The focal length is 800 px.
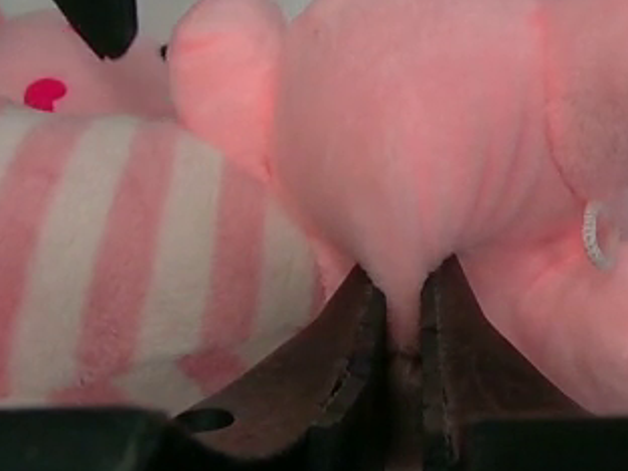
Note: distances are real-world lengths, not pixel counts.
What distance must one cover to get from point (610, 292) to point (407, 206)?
0.04 metres

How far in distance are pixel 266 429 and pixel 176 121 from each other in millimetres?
109

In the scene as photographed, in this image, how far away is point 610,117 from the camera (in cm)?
12.7

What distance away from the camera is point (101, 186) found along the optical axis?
15.8cm

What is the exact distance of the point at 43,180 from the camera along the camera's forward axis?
0.517 feet

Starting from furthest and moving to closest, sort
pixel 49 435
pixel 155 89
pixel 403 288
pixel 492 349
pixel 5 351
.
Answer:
pixel 155 89, pixel 5 351, pixel 403 288, pixel 492 349, pixel 49 435

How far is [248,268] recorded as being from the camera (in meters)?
0.16

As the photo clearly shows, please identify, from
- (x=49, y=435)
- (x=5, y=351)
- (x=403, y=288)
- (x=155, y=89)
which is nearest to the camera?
(x=49, y=435)

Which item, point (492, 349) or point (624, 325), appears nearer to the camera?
point (492, 349)

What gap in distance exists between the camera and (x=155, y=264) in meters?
0.15

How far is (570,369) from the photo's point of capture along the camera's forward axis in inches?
5.40

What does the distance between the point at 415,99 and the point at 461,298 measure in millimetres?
36

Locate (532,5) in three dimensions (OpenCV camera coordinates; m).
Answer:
(0.040, -0.042, 0.139)

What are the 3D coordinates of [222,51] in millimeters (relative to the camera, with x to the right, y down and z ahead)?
(-18, -37, 164)

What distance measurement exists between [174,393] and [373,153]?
0.204 ft

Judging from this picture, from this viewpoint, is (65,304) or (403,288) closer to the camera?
(403,288)

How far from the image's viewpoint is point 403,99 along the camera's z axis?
130 millimetres

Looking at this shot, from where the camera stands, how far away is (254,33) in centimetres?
16.4

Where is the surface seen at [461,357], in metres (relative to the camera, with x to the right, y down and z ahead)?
(0.017, 0.014, 0.092)

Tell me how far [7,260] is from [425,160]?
0.08 metres

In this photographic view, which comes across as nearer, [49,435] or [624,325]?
[49,435]

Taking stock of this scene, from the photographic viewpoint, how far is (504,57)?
0.13 meters

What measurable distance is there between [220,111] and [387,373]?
7.5 cm
